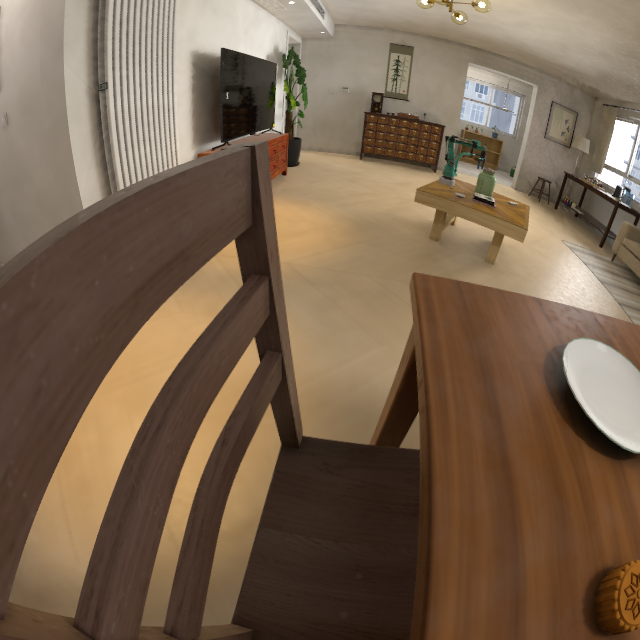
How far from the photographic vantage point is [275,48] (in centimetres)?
316.6

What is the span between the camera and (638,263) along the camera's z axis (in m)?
2.338

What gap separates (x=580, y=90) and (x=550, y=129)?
3.861 feet

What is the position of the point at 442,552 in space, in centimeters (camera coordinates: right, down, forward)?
(9.1, 17.3, 17.9)

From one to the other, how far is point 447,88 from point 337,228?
428.6 centimetres

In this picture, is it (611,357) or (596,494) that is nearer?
(596,494)

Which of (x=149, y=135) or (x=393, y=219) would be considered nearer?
(x=149, y=135)

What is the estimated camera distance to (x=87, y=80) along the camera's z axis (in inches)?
38.61

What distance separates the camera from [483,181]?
2222 millimetres

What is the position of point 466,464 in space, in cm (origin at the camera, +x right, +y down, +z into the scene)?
(12.9, 12.7, 23.9)

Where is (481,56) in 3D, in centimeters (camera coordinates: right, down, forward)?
(280.5, -457.6, 364.4)

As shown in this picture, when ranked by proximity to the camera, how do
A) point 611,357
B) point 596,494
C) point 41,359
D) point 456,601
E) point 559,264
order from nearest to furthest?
point 41,359 < point 456,601 < point 596,494 < point 611,357 < point 559,264

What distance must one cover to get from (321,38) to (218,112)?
3.488 m

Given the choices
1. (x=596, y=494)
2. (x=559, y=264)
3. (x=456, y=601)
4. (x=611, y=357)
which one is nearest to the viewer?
(x=456, y=601)

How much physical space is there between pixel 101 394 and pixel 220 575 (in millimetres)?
868

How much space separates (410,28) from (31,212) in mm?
5643

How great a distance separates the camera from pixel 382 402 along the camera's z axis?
1.195 metres

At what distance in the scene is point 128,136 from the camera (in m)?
1.359

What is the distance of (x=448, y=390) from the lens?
0.305 m

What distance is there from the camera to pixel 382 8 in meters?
2.742

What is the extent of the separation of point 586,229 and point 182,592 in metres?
6.204

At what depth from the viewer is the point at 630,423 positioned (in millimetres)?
252

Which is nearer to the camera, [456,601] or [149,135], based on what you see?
[456,601]
